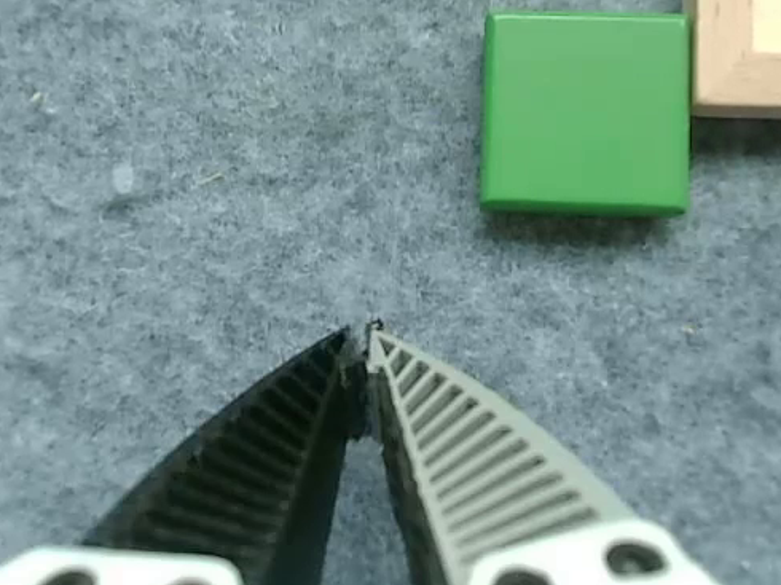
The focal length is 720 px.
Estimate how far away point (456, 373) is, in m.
0.110
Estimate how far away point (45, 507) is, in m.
0.137
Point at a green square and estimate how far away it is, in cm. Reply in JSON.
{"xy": [584, 113], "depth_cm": 12.4}
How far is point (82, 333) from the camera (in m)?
0.138
